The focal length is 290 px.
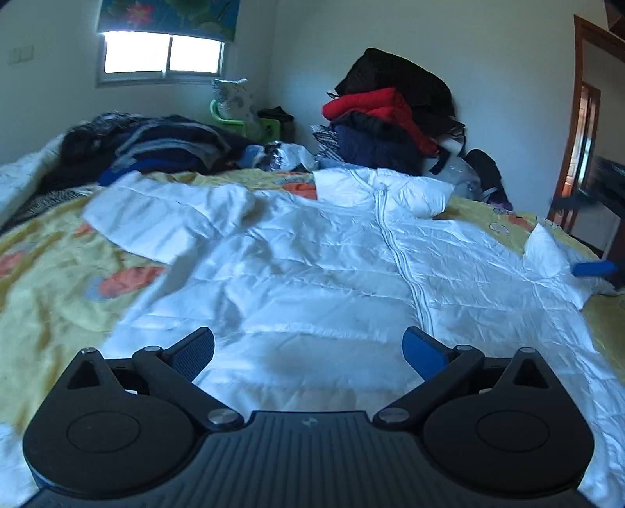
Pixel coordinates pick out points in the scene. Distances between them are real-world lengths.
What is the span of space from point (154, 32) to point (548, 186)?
3.029 m

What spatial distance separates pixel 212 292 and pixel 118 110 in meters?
2.024

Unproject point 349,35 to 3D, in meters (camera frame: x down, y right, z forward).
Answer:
(-1.893, 0.363, 1.902)

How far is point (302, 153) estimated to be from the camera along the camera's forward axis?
80.9cm

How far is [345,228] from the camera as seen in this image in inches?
15.94

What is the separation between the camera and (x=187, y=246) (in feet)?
0.923

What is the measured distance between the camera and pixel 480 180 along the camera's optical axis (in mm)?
1526

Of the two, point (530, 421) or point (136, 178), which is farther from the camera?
point (136, 178)

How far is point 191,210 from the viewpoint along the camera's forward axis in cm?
33.4

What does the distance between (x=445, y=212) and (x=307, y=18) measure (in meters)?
2.578

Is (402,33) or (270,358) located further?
(402,33)

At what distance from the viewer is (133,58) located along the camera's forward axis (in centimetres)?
139.4

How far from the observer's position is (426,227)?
449 mm

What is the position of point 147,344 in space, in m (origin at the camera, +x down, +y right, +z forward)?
(0.062, -0.119, 0.189)

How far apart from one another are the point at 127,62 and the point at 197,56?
632mm

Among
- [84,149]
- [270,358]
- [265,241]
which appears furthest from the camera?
[84,149]

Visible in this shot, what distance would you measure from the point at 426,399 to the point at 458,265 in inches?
13.32

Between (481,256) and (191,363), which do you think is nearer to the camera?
(191,363)

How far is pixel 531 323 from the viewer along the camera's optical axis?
0.248m

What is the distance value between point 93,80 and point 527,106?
2.932 meters

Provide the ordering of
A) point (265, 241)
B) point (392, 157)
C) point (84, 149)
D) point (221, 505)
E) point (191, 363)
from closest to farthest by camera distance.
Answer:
1. point (221, 505)
2. point (191, 363)
3. point (265, 241)
4. point (84, 149)
5. point (392, 157)

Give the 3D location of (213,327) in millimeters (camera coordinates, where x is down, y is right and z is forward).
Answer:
(52, -72, 215)

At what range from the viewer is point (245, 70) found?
87.40 inches
